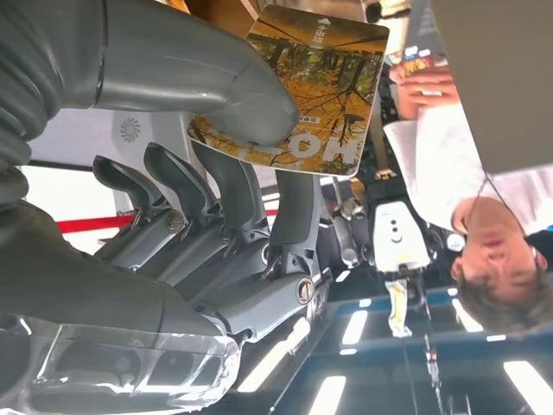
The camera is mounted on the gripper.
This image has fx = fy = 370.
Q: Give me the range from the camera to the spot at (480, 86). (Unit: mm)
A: Estimated at 309 mm.
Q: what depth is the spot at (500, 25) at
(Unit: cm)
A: Estimated at 32.3 cm.
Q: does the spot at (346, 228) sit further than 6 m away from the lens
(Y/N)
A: N.
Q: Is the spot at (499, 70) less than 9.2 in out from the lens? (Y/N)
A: N.
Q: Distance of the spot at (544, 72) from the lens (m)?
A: Looks like 0.294 m.
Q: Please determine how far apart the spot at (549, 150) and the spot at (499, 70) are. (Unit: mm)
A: Somewhere around 84 mm.
